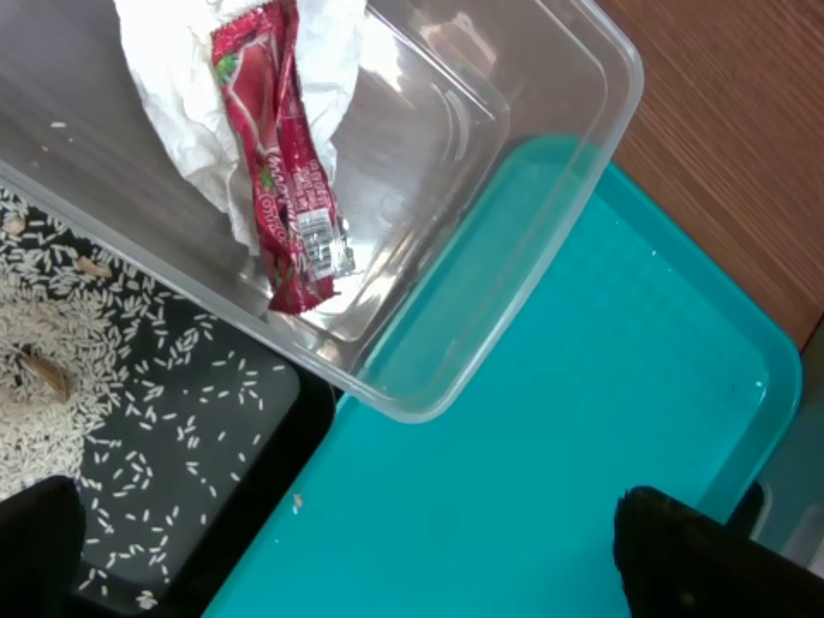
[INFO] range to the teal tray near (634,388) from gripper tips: 34.6 cm
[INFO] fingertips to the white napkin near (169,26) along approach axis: 19.6 cm
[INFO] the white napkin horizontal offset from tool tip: Left 7.9 cm
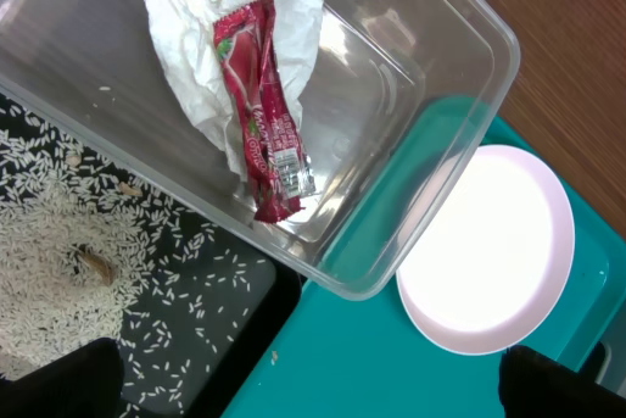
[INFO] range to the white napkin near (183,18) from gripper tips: 22.5 cm
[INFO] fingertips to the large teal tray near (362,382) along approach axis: 17.9 cm
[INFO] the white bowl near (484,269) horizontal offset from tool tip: Right 15.9 cm
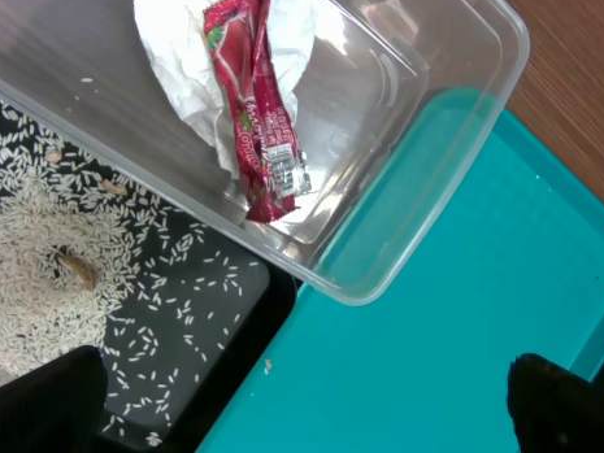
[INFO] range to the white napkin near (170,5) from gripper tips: 22.5 cm
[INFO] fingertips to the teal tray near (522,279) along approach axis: 24.9 cm
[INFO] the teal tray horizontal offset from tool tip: Right 19.3 cm
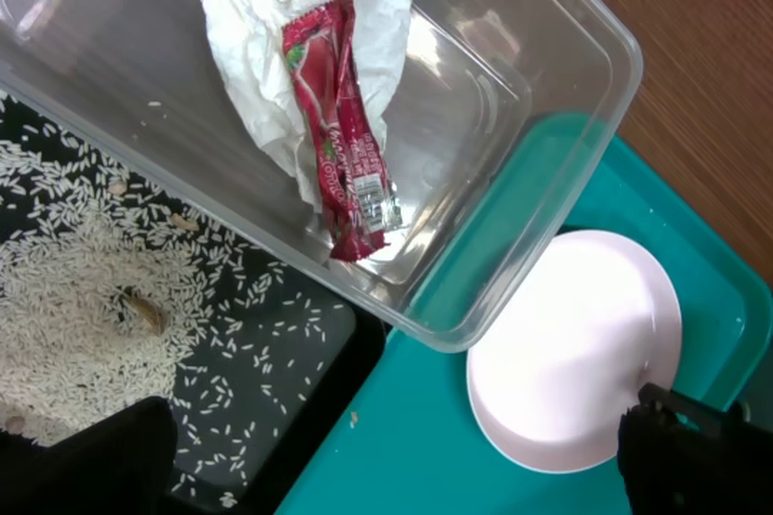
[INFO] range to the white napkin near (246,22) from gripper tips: 22.5 cm
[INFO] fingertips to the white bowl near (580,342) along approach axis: 22.8 cm
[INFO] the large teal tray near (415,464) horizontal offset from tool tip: Right 1.2 cm
